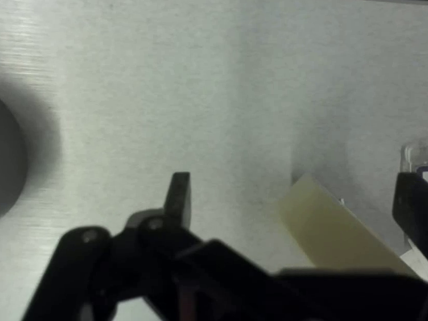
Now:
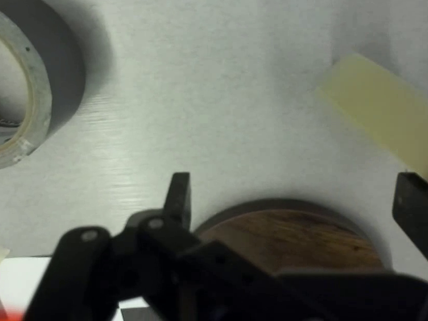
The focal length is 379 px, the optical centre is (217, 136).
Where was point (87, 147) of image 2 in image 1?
[10, 253]
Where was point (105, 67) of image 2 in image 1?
[49, 171]
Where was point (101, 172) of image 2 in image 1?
[21, 285]
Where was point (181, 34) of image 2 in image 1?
[138, 149]
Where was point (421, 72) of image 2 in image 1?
[369, 217]
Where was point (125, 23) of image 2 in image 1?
[81, 129]
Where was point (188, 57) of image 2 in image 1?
[142, 173]
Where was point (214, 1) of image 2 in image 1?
[177, 123]
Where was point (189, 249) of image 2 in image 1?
on the gripper
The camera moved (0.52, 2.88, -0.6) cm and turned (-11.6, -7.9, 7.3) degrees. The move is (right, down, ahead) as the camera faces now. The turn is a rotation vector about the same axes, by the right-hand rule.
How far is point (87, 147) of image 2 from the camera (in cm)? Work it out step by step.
Match in image 1: (10, 253)
Lens distortion: small
With the camera's turn undone = (10, 253) rotated by (11.6, 7.9, -7.3) degrees = (91, 188)
Shift in y = 188 − 147 = 41 px
Pixels from centre = 188 − 136 = 52 px
Depth = (focal length × move down − pixels from centre × move ahead) / shift = (379 × 2.88 − 52 × (-0.6)) / 41 = (1091.52 − (-31.2)) / 41 = 1122.72 / 41 = 27.4 cm
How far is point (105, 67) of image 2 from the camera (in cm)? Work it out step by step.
Match in image 1: (49, 171)
Lens distortion: small
With the camera's turn undone = (49, 171) rotated by (11.6, 7.9, -7.3) degrees = (109, 111)
Shift in y = 111 − 67 = 44 px
Pixels from centre = 111 − 136 = -25 px
Depth = (focal length × move down − pixels from centre × move ahead) / shift = (379 × 2.88 − (-25) × (-0.6)) / 44 = (1091.52 − 15) / 44 = 1076.52 / 44 = 24.5 cm
